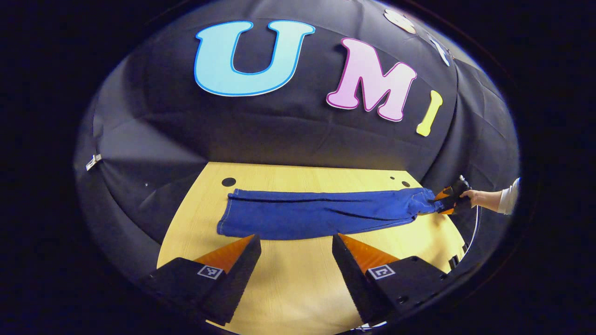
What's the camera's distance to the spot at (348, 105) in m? approximately 0.444 meters
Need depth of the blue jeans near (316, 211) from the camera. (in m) approximately 0.420 meters
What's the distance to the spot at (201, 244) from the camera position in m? approximately 0.256 meters
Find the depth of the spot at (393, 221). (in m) approximately 0.408 meters
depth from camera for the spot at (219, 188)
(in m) approximately 0.443 meters
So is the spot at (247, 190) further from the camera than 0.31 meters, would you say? yes
